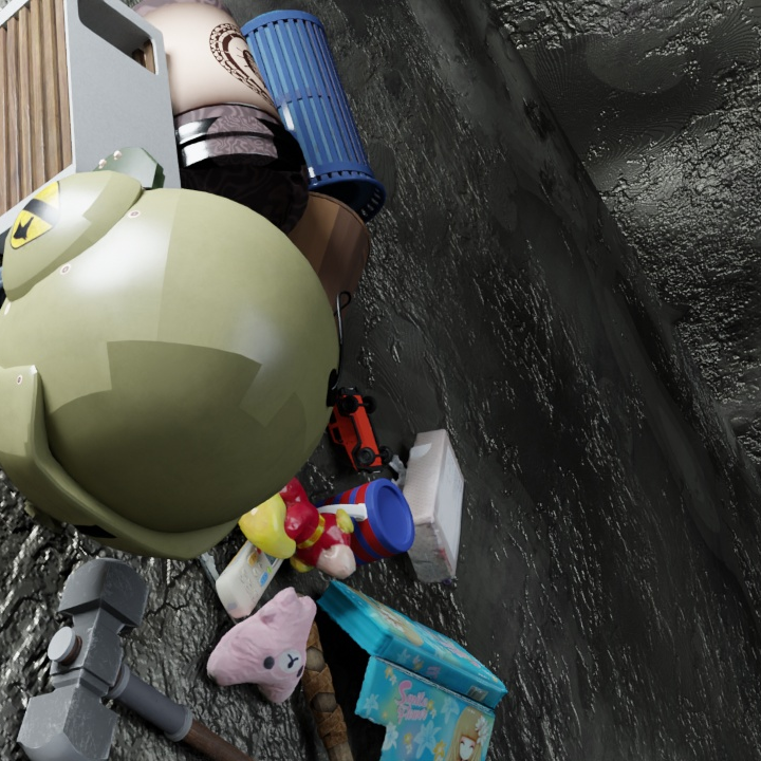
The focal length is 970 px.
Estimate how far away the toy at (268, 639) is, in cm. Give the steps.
Edges: (293, 587), (260, 690)
Actual size ≈ 8.8 cm
Apparent size = √((293 - 260)² + (690 - 587)²) = 108 px
Depth = focal length · actual size / apparent size = 970 · 8.8 / 108 = 79.0 cm
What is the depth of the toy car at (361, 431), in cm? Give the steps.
Edges: (341, 387), (370, 472)
Actual size ≈ 9.9 cm
Apparent size = √((370 - 341)² + (472 - 387)²) = 90 px
Depth = focal length · actual size / apparent size = 970 · 9.9 / 90 = 106.7 cm
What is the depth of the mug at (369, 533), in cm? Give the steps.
Edges: (359, 485), (393, 556)
Actual size ≈ 7.8 cm
Apparent size = √((393 - 359)² + (556 - 485)²) = 79 px
Depth = focal length · actual size / apparent size = 970 · 7.8 / 79 = 95.8 cm
